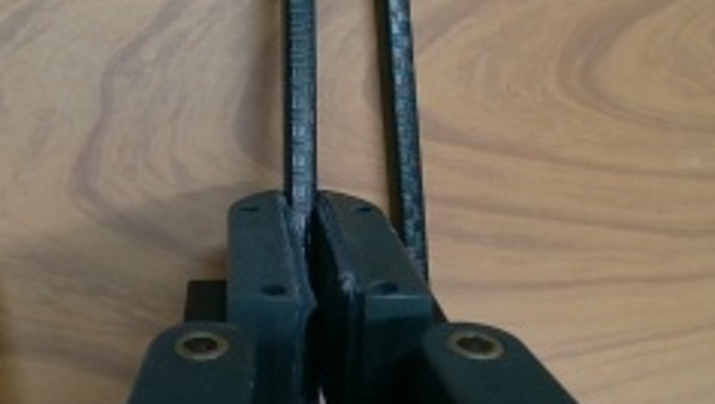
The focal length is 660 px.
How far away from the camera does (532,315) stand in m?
0.13

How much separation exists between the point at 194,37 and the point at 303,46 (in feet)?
0.07

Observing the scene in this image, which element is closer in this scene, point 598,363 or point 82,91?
point 82,91

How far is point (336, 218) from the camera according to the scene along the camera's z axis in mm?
92

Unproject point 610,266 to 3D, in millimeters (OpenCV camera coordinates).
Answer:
(51, 14, 143)

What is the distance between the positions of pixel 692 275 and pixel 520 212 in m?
0.04

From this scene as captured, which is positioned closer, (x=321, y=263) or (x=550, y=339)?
(x=321, y=263)

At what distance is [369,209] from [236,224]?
0.063ft

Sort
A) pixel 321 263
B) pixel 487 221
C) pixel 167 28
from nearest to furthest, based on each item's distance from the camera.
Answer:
1. pixel 321 263
2. pixel 167 28
3. pixel 487 221

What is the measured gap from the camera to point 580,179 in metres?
0.14

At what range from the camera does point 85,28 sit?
0.349 ft

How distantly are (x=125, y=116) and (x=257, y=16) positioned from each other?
1.23 inches

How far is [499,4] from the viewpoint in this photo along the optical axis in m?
0.14

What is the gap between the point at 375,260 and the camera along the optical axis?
0.267 feet

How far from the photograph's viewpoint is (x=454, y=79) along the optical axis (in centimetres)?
13.6

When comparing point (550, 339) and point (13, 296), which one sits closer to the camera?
point (13, 296)

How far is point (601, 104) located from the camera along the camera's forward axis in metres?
0.15

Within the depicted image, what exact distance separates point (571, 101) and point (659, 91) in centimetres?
2.5

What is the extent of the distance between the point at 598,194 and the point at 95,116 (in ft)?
0.34

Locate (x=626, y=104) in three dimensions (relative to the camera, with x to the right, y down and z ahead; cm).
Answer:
(5.7, -2.1, 15.3)

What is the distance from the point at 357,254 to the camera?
3.22 inches

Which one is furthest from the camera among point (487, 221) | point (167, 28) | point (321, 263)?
point (487, 221)

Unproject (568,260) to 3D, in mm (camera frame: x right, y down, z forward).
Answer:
(42, 12, 139)
